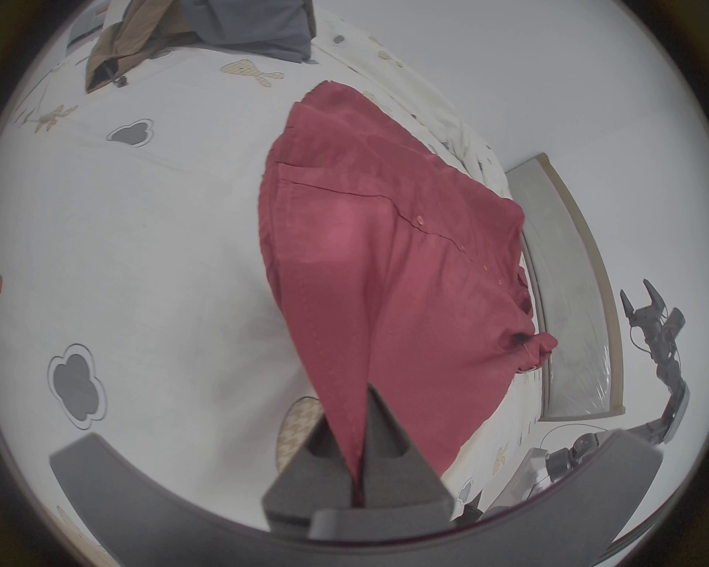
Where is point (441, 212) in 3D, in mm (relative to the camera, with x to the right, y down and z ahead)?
(117, -98, 236)

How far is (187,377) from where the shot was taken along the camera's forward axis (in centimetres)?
7.0

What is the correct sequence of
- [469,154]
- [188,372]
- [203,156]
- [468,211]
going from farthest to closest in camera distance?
[469,154] → [468,211] → [203,156] → [188,372]

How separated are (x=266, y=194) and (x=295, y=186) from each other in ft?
0.067

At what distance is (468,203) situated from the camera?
35.9 cm

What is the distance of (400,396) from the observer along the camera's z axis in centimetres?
12.0

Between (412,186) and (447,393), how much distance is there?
0.735 ft

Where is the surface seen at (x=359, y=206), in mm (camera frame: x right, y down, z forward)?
(4, -59, 137)

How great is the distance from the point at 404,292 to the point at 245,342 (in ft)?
0.374

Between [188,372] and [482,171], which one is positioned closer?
[188,372]

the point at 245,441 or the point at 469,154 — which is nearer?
the point at 245,441

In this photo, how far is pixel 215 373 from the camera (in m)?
0.079

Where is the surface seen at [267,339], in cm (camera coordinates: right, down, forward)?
(-4.9, 3.1, 10.0)

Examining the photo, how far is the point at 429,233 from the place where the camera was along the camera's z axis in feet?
0.632

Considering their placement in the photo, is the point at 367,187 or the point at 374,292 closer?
the point at 374,292

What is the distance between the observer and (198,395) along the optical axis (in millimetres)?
71

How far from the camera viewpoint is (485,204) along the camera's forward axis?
0.356 metres

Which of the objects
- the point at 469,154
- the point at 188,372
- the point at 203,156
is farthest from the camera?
the point at 469,154

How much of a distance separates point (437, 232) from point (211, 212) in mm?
212

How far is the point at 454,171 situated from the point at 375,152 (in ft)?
0.851

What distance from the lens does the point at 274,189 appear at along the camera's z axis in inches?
4.50

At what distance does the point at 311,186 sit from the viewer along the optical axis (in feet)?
0.416

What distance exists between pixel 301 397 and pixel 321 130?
8.34 inches
